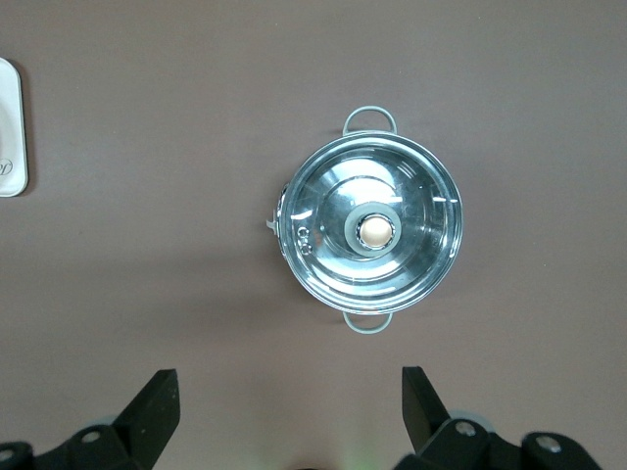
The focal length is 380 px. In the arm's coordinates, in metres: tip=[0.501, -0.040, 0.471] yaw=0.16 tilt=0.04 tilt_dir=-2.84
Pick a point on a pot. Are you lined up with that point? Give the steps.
Pot: at (366, 222)
Going straight down, the gripper lands at: (316, 246)
Error right in the image ≈ 0.062 m
Error up in the image ≈ 0.040 m
Image right, in the arm's axes = (cos(yaw), sin(yaw)) = (cos(0.16), sin(0.16)) = (0.987, 0.159)
Image up, in the arm's axes = (-sin(yaw), cos(yaw)) = (-0.159, 0.987)
Move = error right * image right + error up * image up = 0.062 * (0.987, 0.159) + 0.040 * (-0.159, 0.987) = (0.055, 0.049) m
Target = tip + move = (0.501, -0.040) + (0.055, 0.049) = (0.556, 0.009) m
Length of the move = sqrt(0.055^2 + 0.049^2) = 0.074 m
Lined up (within 0.02 m)? 0.074 >= 0.02, so no
